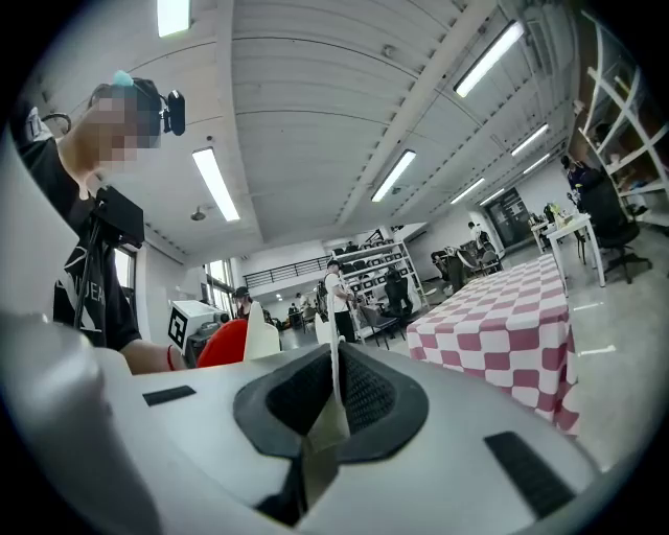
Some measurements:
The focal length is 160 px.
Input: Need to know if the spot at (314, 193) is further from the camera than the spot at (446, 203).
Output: No
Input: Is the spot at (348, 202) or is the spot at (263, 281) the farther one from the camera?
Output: The spot at (263, 281)
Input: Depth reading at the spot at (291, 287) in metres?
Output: 5.51m
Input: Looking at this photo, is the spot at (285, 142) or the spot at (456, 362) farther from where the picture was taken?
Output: The spot at (285, 142)
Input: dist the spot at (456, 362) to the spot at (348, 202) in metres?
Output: 3.52m
